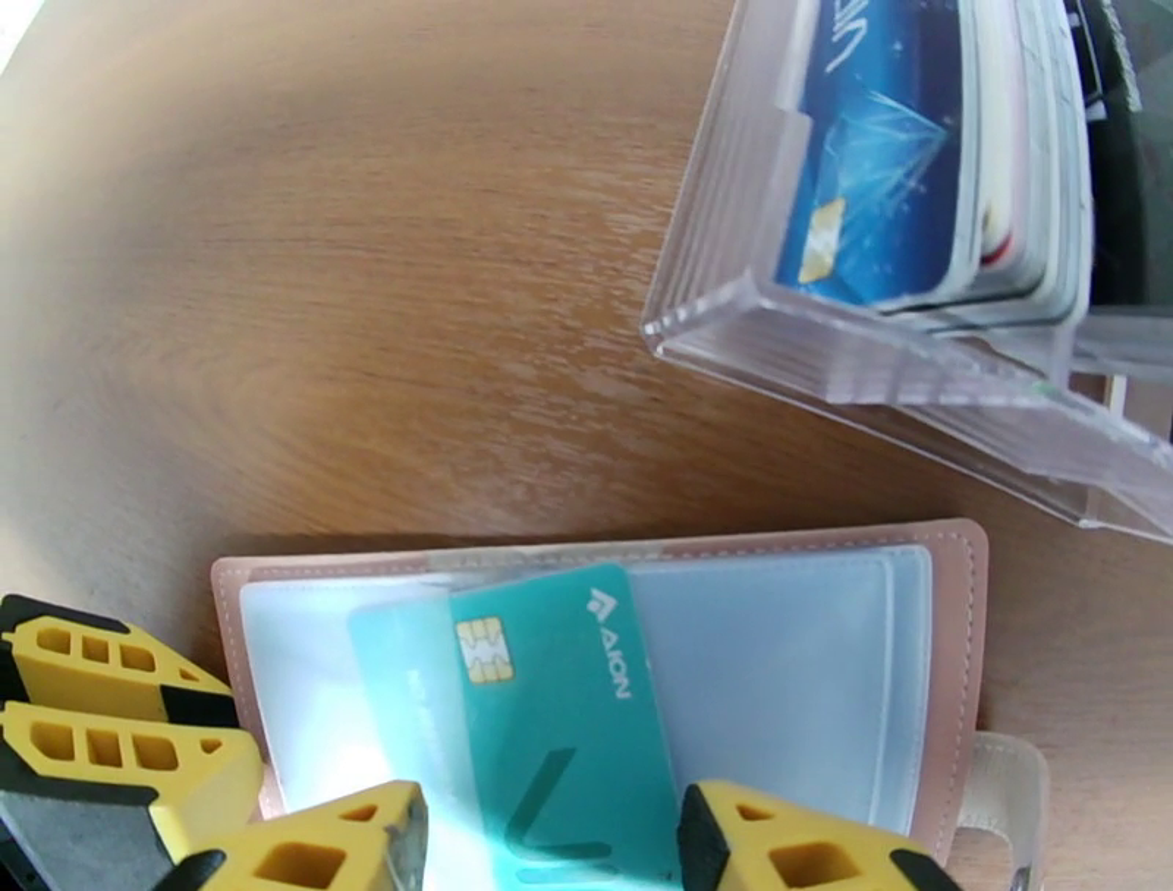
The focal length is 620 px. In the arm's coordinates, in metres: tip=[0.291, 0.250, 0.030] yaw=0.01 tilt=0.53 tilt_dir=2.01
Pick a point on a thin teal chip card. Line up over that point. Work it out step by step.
Thin teal chip card: pixel (572, 720)
Spot straight below the gripper: (607, 756)
Offset right in the picture ≈ -0.006 m
Offset up in the picture ≈ 0.007 m
Picture right, in the arm's axes = (cos(yaw), sin(yaw)) = (cos(0.01), sin(0.01)) = (1.000, 0.010)
Picture up, in the arm's axes = (-sin(yaw), cos(yaw)) = (-0.010, 1.000)
Move = offset right × picture right + offset up × picture up = -0.006 × (1.000, 0.010) + 0.007 × (-0.010, 1.000) = (-0.006, 0.007) m
New position = tip + move = (0.291, 0.250) + (-0.006, 0.007) = (0.285, 0.257) m
Distance to move = √((-0.006)² + 0.007²) = 0.009 m
Lined up before moving (within 0.02 m)? 0.009 < 0.02, so yes
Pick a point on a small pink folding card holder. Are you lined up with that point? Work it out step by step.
Small pink folding card holder: pixel (958, 674)
Spot straight below the gripper: (607, 756)
Offset right in the picture ≈ 0.066 m
Offset up in the picture ≈ 0.013 m
Picture right, in the arm's axes = (cos(yaw), sin(yaw)) = (cos(0.01), sin(0.01)) = (1.000, 0.010)
Picture up, in the arm's axes = (-sin(yaw), cos(yaw)) = (-0.010, 1.000)
Move = offset right × picture right + offset up × picture up = 0.066 × (1.000, 0.010) + 0.013 × (-0.010, 1.000) = (0.066, 0.014) m
New position = tip + move = (0.291, 0.250) + (0.066, 0.014) = (0.357, 0.264) m
Distance to move = √(0.066² + 0.014²) = 0.067 m
Lined up (within 0.02 m)? 0.067 ≥ 0.02, so no
